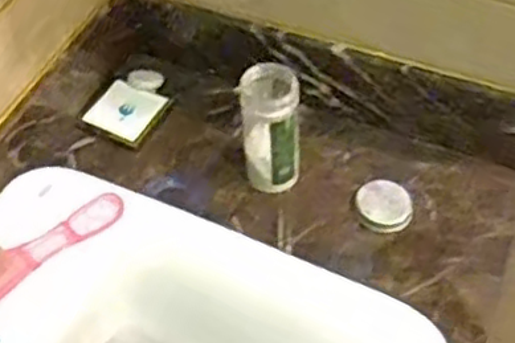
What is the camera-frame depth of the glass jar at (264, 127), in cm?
88.2
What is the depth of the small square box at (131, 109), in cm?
101.8
